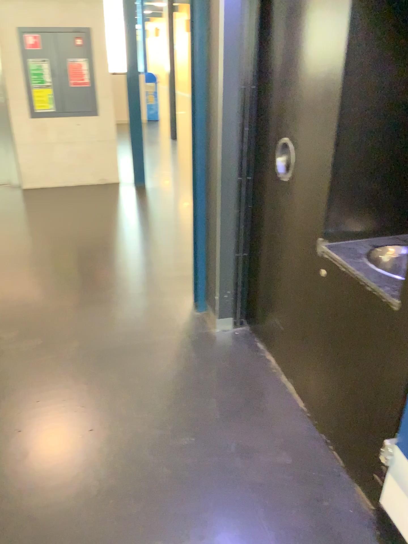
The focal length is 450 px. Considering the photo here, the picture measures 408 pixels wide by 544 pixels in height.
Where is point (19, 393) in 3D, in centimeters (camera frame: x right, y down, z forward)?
(-92, 64, 227)

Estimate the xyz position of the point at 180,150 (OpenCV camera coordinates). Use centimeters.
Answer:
(-13, -67, 264)

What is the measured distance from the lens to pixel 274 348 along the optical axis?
96.6 inches

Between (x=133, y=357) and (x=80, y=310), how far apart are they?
65 centimetres

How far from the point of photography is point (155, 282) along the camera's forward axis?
11.0 feet

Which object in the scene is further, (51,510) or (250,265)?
(250,265)

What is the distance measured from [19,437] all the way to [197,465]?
81 centimetres

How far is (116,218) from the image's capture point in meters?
4.59

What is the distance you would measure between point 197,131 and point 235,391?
135 cm

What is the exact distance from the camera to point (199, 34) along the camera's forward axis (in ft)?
7.09

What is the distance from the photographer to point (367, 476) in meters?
1.75

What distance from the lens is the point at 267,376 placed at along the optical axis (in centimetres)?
240

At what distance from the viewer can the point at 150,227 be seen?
4.36m

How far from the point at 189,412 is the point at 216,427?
16cm

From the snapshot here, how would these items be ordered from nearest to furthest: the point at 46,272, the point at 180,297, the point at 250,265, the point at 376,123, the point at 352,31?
1. the point at 352,31
2. the point at 376,123
3. the point at 250,265
4. the point at 180,297
5. the point at 46,272

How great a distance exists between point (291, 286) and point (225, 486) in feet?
3.06

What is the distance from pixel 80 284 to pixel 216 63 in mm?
1868

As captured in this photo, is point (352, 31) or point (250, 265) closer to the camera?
point (352, 31)

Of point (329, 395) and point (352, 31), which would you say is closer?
point (352, 31)

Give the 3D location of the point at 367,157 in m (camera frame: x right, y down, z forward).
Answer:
(0.63, -0.42, 1.73)

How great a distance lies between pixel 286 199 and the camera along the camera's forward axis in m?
2.12

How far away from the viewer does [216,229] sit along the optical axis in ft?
8.41

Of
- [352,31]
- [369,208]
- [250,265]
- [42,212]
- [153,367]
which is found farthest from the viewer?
[42,212]
